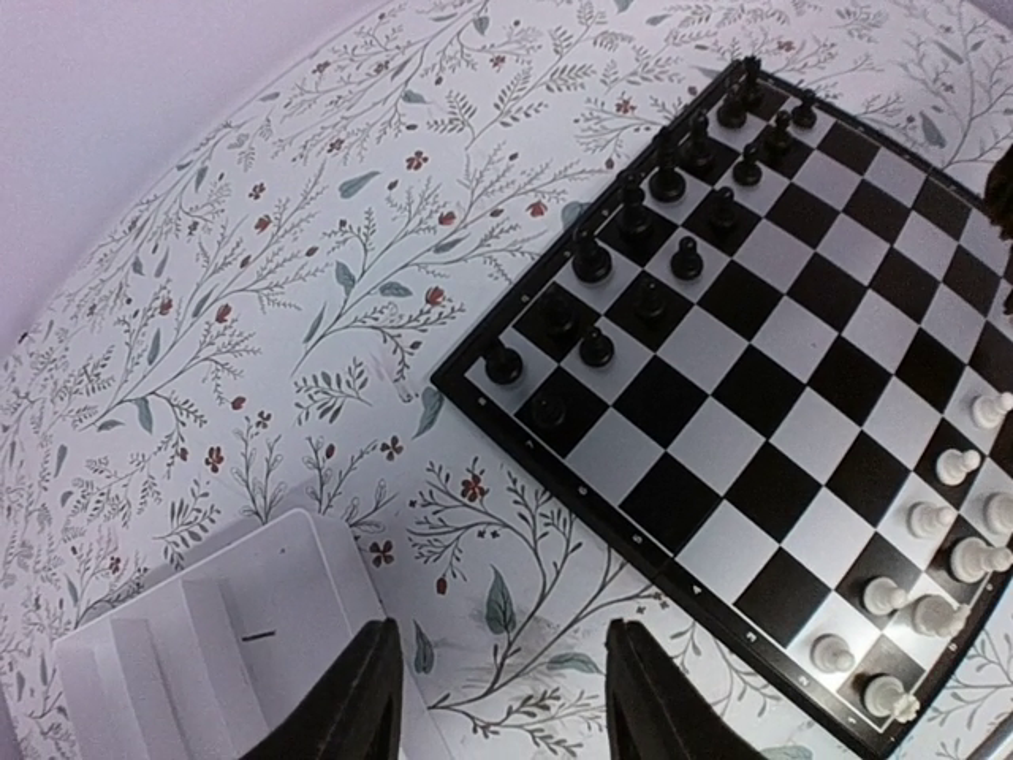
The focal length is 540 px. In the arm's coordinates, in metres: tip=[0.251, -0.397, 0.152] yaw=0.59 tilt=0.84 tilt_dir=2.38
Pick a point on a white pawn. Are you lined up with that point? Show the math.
White pawn: pixel (955, 463)
Spot straight below the gripper: (582, 603)
Error right in the picture: about 0.173 m
Error up in the picture: about 0.042 m
Picture right, in the arm's axes = (cos(yaw), sin(yaw)) = (cos(0.59), sin(0.59)) = (0.831, 0.556)
Picture up, in the arm's axes = (-sin(yaw), cos(yaw)) = (-0.556, 0.831)
Move = error right * picture right + error up * picture up = 0.173 * (0.831, 0.556) + 0.042 * (-0.556, 0.831) = (0.120, 0.131) m
Goal = tip + move = (0.251, -0.397) + (0.120, 0.131) = (0.371, -0.266) m
Length of the move = sqrt(0.120^2 + 0.131^2) = 0.178 m
Lined up (within 0.02 m)? 0.178 >= 0.02, so no
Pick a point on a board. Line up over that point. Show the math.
Board: pixel (754, 444)
Spot straight below the gripper: (582, 603)
Error right in the picture: about 0.078 m
Error up in the picture: about 0.063 m
Picture right, in the arm's axes = (cos(yaw), sin(yaw)) = (cos(0.59), sin(0.59)) = (0.831, 0.556)
Picture up, in the arm's axes = (-sin(yaw), cos(yaw)) = (-0.556, 0.831)
Move = error right * picture right + error up * picture up = 0.078 * (0.831, 0.556) + 0.063 * (-0.556, 0.831) = (0.030, 0.096) m
Goal = tip + move = (0.251, -0.397) + (0.030, 0.096) = (0.281, -0.301) m
Length of the move = sqrt(0.030^2 + 0.096^2) = 0.101 m
Lined up already (within 0.02 m)? 0.101 >= 0.02, so no
